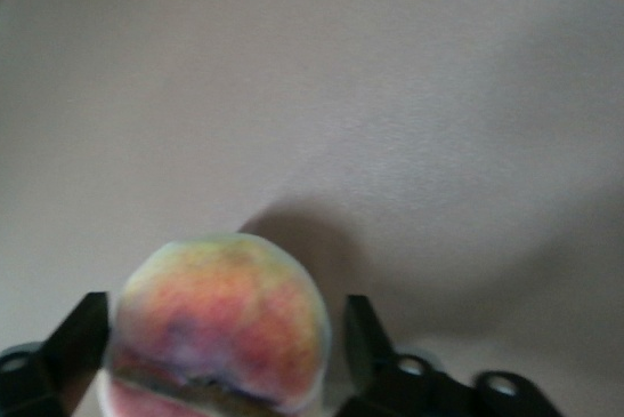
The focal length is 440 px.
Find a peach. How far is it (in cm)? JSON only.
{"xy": [221, 327], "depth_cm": 11.6}
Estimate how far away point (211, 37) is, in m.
0.195
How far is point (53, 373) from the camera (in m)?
0.113
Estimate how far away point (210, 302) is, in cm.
11.8
